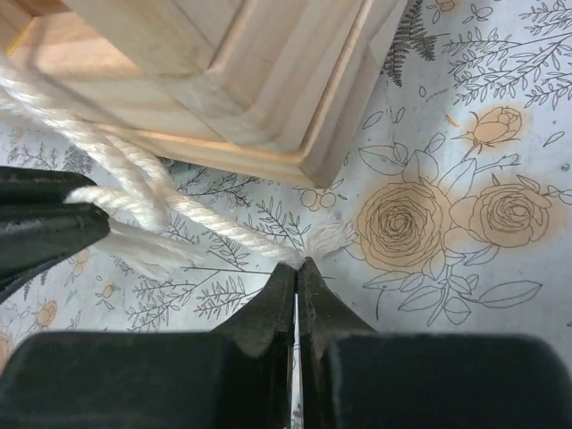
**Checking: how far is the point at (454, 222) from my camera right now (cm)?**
~15.2 centimeters.

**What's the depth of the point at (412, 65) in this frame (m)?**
~0.190 meters.

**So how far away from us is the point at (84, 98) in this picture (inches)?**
~3.7 inches.

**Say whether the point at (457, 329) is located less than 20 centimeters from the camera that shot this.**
Yes.

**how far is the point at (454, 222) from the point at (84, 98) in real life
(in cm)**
~13.3 centimeters.

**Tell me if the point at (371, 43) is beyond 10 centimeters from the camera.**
No.

